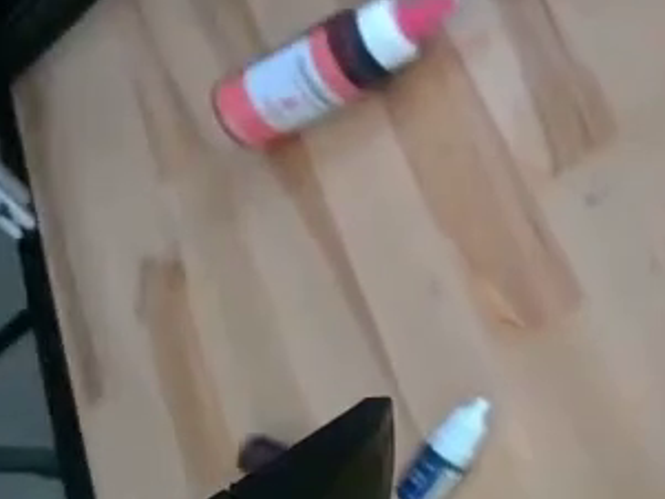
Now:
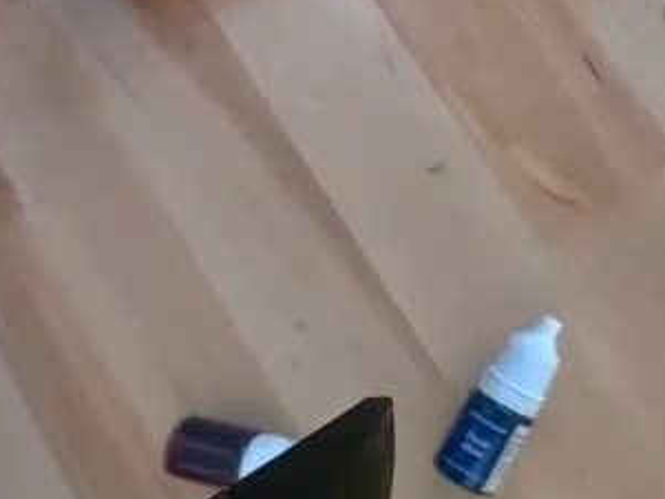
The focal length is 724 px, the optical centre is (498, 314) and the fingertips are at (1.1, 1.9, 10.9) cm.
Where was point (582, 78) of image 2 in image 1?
[531, 238]
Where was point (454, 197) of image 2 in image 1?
[442, 310]
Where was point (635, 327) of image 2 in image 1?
[542, 413]
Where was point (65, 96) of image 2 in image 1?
[223, 216]
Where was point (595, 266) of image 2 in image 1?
[524, 368]
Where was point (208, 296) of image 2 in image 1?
[284, 355]
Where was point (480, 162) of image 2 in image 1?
[462, 288]
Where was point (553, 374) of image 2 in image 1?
[479, 438]
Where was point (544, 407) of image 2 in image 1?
[471, 460]
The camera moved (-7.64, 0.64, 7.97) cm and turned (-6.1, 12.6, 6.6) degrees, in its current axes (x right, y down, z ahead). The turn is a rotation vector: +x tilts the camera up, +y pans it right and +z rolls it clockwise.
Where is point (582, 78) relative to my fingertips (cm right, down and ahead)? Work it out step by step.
Same point in image 1: (531, 238)
Lens distortion: small
Corrected for the turn = (531, 238) rotated by (6.1, -12.6, -6.6) degrees = (356, 163)
Disparity in x = 356 - 582 = -226 px
Pixels from centre = 356 - 498 = -142 px
Depth = (focal length * move right - pixels from centre * move ahead) / disparity = (724 * (-7.64) - (-142) * 7.97) / (-226) = (-5531.36 - (-1131.74)) / (-226) = -4399.62 / (-226) = 19.5 cm
Right of the camera = (x - centre x) * depth / focal length = (582 - 498) * 19.5 / 724 = 2.3 cm
Down from the camera = (y - centre y) * depth / focal length = (78 - 314) * 19.5 / 724 = -6.4 cm
Offset = (right, down, depth) - fingertips = (2.3, -6.4, 19.5) - (1.1, 1.9, 10.9) = (1.2, -8.3, 8.6) cm
Between the fingers? no
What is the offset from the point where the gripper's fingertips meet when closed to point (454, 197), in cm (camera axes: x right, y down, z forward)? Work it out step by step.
Same point in image 1: (442, 310)
Lens distortion: small
Corrected for the turn = (442, 310) rotated by (6.1, -12.6, -6.6) degrees = (271, 247)
Disparity in x = 271 - 454 = -183 px
Pixels from centre = 271 - 498 = -227 px
Depth = (focal length * move right - pixels from centre * move ahead) / disparity = (724 * (-7.64) - (-227) * 7.97) / (-183) = (-5531.36 - (-1809.19)) / (-183) = -3722.17 / (-183) = 20.3 cm
Right of the camera = (x - centre x) * depth / focal length = (454 - 498) * 20.3 / 724 = -1.2 cm
Down from the camera = (y - centre y) * depth / focal length = (197 - 314) * 20.3 / 724 = -3.3 cm
Offset = (right, down, depth) - fingertips = (-1.2, -3.3, 20.3) - (1.1, 1.9, 10.9) = (-2.3, -5.2, 9.4) cm
Between the fingers? no
